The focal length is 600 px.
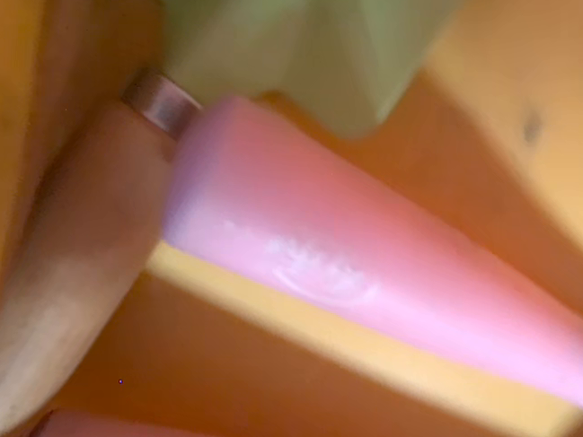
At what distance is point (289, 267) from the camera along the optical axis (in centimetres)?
9.9

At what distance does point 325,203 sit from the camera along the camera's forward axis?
0.10 m

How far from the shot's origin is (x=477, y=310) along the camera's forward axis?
4.29 inches

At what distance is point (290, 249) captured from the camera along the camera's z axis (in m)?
0.10

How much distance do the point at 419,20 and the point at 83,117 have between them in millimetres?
63

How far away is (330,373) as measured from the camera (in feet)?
0.46

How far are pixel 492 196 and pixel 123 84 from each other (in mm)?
77

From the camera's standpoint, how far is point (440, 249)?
107mm

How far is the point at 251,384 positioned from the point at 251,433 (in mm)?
12

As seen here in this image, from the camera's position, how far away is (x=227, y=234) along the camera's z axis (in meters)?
0.10

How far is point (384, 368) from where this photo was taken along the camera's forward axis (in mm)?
139

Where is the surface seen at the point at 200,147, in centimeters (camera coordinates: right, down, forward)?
(-1.2, -0.9, 9.7)

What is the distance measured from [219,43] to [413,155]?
44 mm

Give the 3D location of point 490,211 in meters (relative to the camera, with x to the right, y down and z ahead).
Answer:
(0.046, -0.001, 0.132)

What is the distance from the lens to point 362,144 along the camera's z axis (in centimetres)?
13.2

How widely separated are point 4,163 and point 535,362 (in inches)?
3.79

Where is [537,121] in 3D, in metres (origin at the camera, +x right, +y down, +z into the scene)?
(0.055, -0.020, 0.128)
